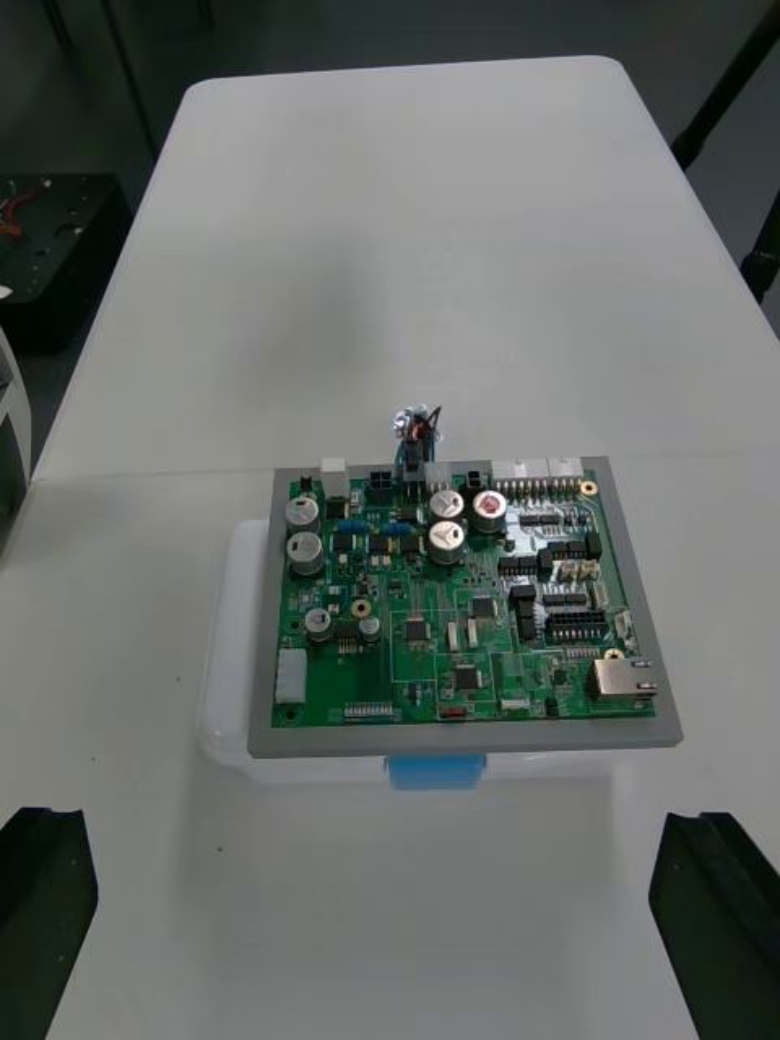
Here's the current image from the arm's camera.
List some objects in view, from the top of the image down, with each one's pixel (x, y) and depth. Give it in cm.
1. green circuit board: [517, 628]; 30.9 cm
2. gray rectangular tray: [265, 741]; 28.4 cm

